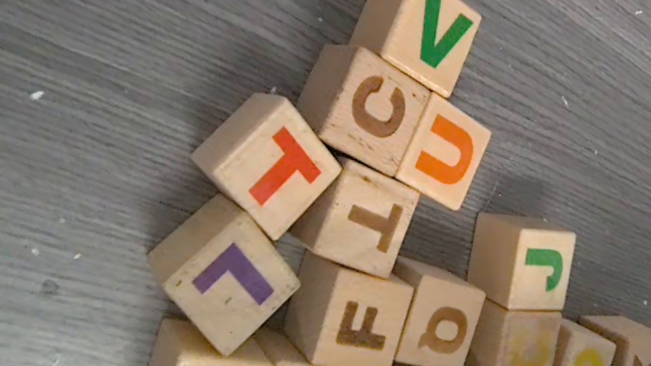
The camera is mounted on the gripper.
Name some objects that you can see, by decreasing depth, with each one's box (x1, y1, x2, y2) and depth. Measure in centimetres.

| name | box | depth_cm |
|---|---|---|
| wooden letter block | [467, 213, 576, 312] | 24.1 |
| wooden letter block | [396, 96, 490, 210] | 21.7 |
| wooden letter block | [294, 161, 419, 277] | 20.4 |
| wooden letter block | [299, 46, 430, 174] | 19.9 |
| wooden letter block | [192, 94, 339, 239] | 18.5 |
| wooden letter block | [148, 196, 299, 354] | 18.2 |

